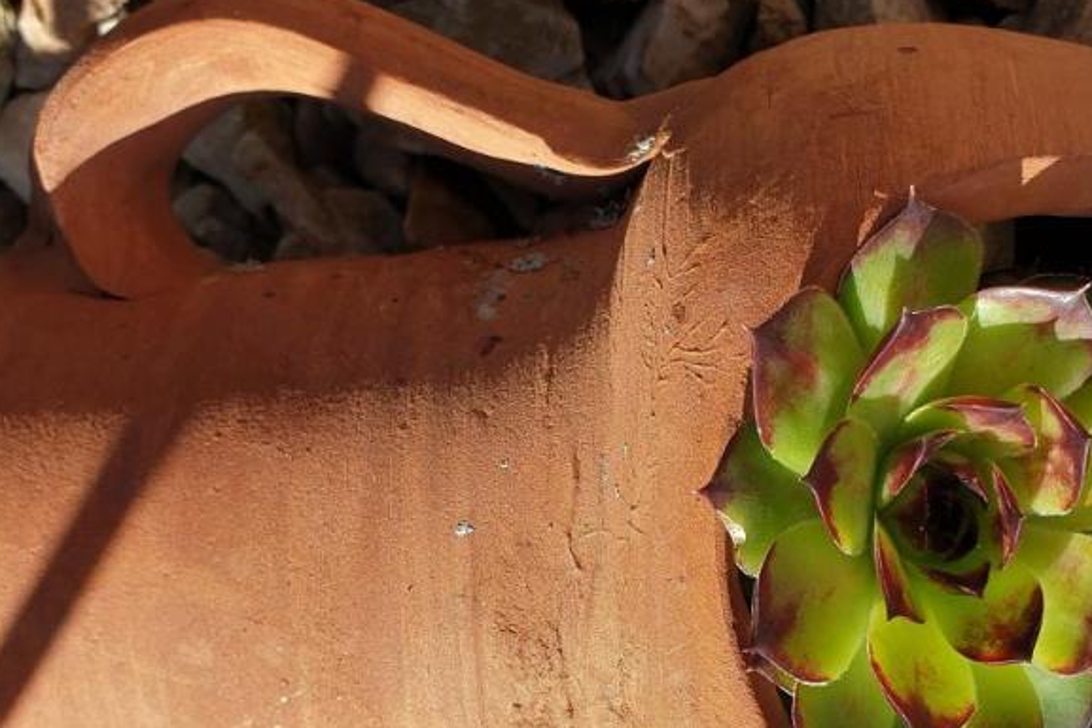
How far away does the green succulent rosette at (943, 505) sit from the point where this was shot, in millimetres? Leave out the unit. 349
I'm trying to figure out if the surface at (862, 558) or the pot handle at (301, 59) is closer to the camera. Which? surface at (862, 558)
How much farther away does the surface at (277, 212) sit than the surface at (120, 503), in millimetres? Leave out the unit. 101
How far does the terracotta jug lie from the point of view of this shot, in millimetres? Leave out the unit. 363
Is the surface at (975, 137) out past 700 mm from the camera? no
The terracotta jug at (561, 526) is how far from the surface at (862, 558), in millimetres? Leave out the unit. 48
